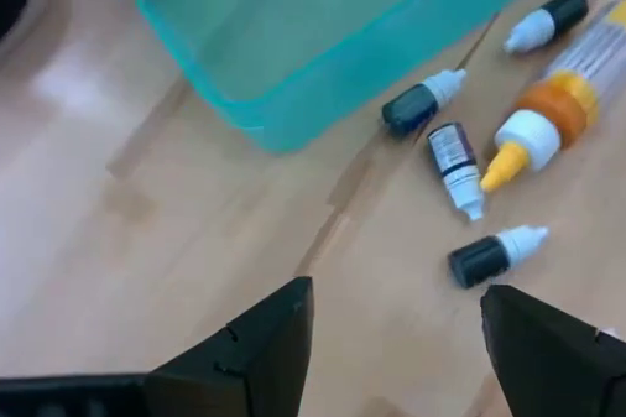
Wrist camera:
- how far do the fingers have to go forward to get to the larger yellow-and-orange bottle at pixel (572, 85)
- 9.6 cm.
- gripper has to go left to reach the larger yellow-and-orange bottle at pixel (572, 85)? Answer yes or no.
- No.
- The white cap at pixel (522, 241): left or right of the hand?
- Right.
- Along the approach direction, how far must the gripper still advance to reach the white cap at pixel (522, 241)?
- 7.4 cm.
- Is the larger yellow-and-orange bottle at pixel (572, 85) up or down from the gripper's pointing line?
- Up.
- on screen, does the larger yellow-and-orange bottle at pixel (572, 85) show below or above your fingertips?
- Above.
